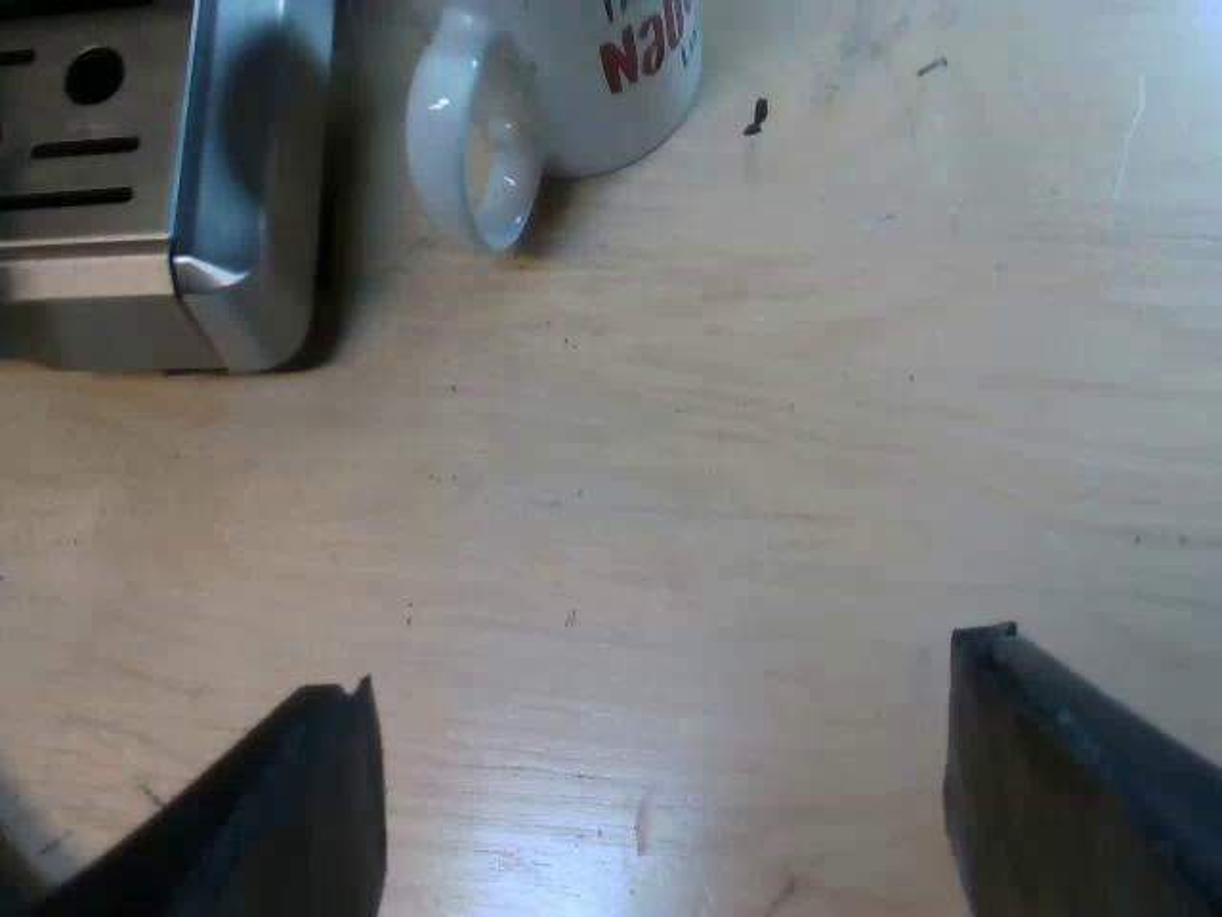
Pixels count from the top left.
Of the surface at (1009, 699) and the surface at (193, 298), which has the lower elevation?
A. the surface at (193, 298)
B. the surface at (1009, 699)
A.
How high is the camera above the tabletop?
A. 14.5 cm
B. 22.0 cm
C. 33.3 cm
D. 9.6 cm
C.
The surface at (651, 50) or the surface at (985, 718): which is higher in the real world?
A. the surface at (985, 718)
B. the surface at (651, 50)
A.
